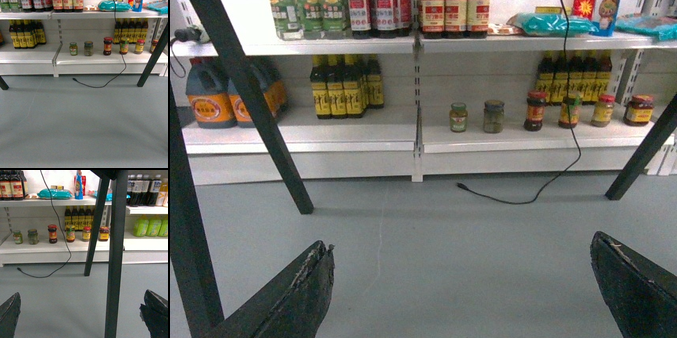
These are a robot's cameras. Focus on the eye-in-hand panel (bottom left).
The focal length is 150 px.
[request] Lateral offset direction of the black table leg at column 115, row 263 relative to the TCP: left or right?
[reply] right
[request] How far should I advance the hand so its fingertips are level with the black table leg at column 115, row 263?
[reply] approx. 14.3 inches
